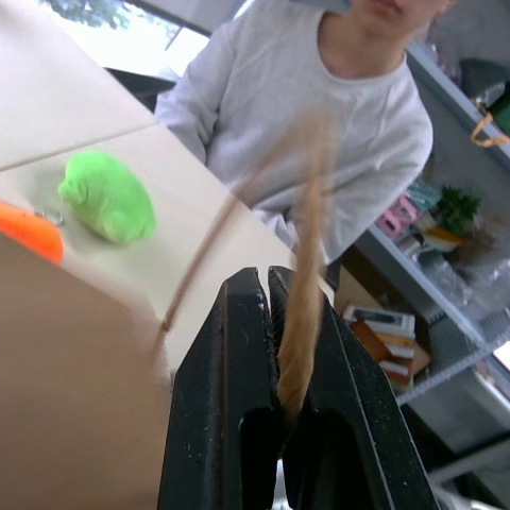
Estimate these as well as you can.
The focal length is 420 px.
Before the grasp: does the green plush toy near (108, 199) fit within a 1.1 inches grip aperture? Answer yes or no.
No.

